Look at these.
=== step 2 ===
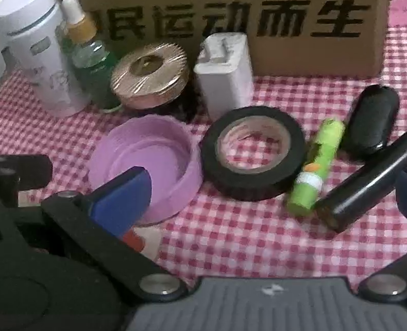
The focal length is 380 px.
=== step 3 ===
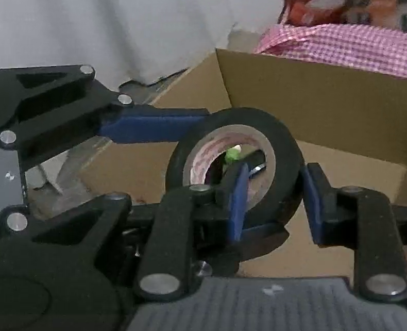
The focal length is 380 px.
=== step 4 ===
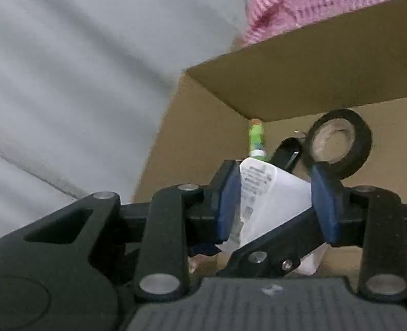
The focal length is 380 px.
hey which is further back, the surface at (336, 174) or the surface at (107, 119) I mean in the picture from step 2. The surface at (107, 119) sits farther back.
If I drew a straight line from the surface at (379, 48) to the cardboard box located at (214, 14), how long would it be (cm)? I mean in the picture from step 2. Just about 12.5 cm.
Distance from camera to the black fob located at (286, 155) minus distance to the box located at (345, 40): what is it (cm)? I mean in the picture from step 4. The gap is 10.9 cm.
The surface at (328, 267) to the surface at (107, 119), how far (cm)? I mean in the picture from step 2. About 20.8 cm, straight-line.
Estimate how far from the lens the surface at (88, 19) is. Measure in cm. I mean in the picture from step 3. Roughly 124.2 cm.
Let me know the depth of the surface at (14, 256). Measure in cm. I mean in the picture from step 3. The camera is 6.8 cm from the surface at (14, 256).
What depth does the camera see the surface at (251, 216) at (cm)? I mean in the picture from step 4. Maybe 14.8 cm.
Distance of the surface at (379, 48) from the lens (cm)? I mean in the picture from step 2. Looks like 24.9 cm.
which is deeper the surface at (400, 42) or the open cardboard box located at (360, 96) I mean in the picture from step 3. The surface at (400, 42) is more distant.
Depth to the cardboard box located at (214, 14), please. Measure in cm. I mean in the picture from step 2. Estimated at 26.1 cm.
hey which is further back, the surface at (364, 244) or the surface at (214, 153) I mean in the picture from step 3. The surface at (214, 153), by depth.
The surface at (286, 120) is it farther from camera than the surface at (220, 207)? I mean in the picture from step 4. yes
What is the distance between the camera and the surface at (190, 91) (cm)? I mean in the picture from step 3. 42.4 cm, roughly.
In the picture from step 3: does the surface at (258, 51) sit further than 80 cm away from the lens no
